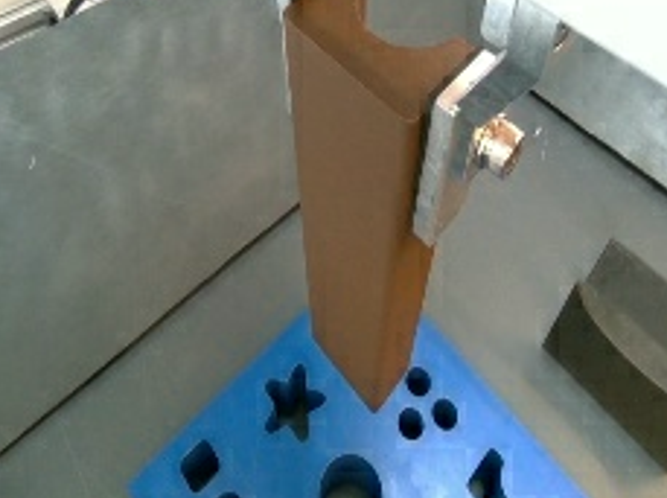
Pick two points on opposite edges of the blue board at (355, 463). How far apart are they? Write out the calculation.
True size ≈ 27.5 cm
Edge pixels: (152, 463), (551, 463)
Size in the image = 551 − 152 = 399 px
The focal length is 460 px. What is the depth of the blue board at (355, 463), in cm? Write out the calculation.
Distance from the camera = focal length × true size / size in the image = 460 × 27.5 / 399 = 31.7 cm
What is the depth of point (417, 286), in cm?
17.9
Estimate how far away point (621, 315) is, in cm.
42.3
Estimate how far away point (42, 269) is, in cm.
36.8
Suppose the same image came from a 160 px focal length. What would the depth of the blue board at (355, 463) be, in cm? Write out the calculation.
Distance from the camera = focal length × true size / size in the image = 160 × 27.5 / 399 = 11.0 cm
